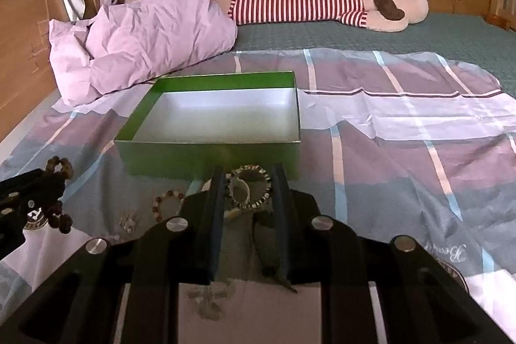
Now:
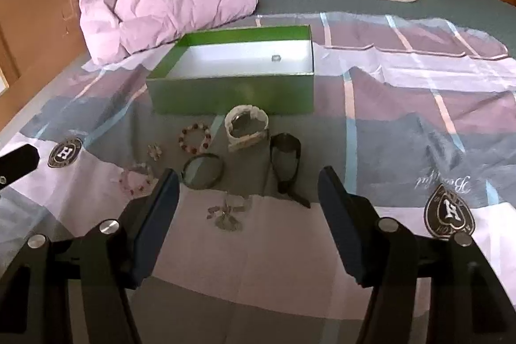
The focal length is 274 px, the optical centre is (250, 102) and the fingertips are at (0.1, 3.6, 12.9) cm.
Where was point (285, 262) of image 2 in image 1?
out of view
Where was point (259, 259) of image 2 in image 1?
out of view
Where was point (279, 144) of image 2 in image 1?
[262, 220]
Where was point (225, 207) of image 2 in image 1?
[206, 293]
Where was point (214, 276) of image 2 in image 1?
out of view
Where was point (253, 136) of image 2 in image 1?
[233, 211]
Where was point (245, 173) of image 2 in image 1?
[226, 252]
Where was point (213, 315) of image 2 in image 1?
out of view
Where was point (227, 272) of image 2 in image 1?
out of view
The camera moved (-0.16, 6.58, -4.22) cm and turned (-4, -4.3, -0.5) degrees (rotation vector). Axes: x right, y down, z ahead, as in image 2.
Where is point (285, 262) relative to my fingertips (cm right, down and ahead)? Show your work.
In image 1: out of view, so can't triangulate
Depth by eye ≈ 23.8 cm
Right of the camera ≈ 3.5 cm
Down from the camera ≈ 15.9 cm
From the fingertips = (right, down, depth) − fingertips = (3.5, 15.9, 23.8) − (0.1, 3.6, 12.9) = (3.4, 12.3, 10.9) cm
Would the fingertips close on that exact spot? no
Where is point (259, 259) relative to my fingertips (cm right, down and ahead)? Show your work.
In image 1: out of view, so can't triangulate
Depth by eye ≈ 24.3 cm
Right of the camera ≈ 0.9 cm
Down from the camera ≈ 15.8 cm
From the fingertips = (right, down, depth) − fingertips = (0.9, 15.8, 24.3) − (0.1, 3.6, 12.9) = (0.8, 12.2, 11.4) cm
Would the fingertips close on that exact spot? no
